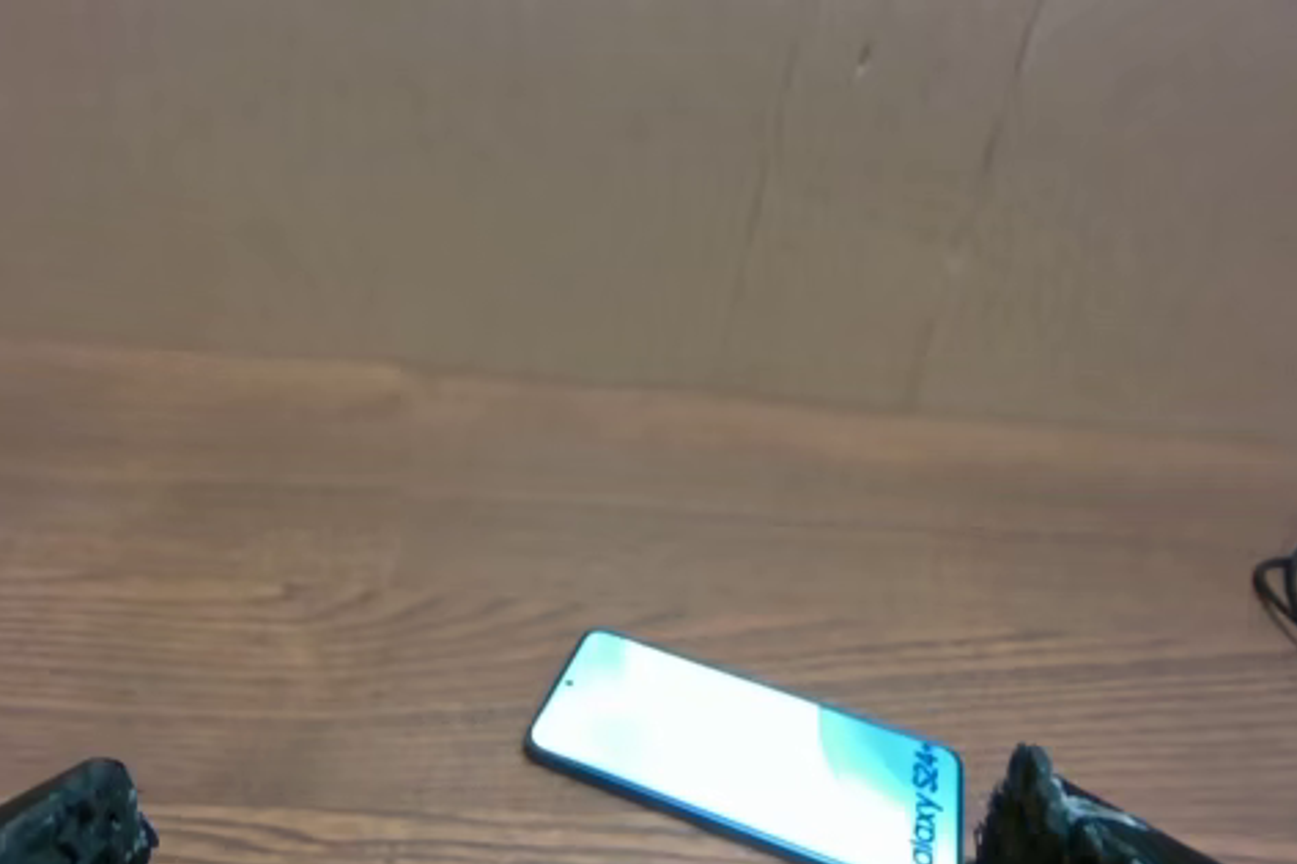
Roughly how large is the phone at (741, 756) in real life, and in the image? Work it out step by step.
Real size ≈ 15.8 cm
Opposite edges: (552, 688), (960, 836)
Size in the image = √((960 − 552)² + (836 − 688)²) = 434 px
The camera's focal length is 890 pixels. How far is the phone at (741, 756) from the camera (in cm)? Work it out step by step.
Depth = focal length × real size ÷ size in the image = 890 × 15.8 ÷ 434 = 32.4 cm
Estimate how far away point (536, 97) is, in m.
0.544
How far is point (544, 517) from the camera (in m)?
0.482
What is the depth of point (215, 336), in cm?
60.7
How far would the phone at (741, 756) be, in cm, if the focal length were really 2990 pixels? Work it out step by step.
Depth = focal length × real size ÷ size in the image = 2990 × 15.8 ÷ 434 = 108.9 cm
